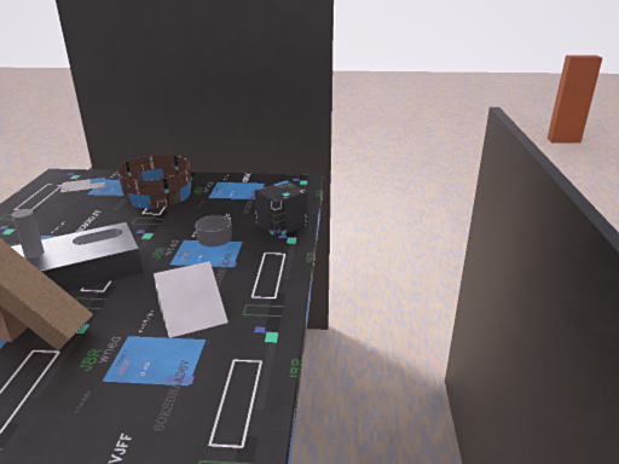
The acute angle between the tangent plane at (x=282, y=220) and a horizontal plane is 90°.
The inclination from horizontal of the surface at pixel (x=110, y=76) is 90°.
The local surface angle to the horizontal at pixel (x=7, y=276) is 43°.
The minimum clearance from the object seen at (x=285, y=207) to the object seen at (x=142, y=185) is 18 cm.
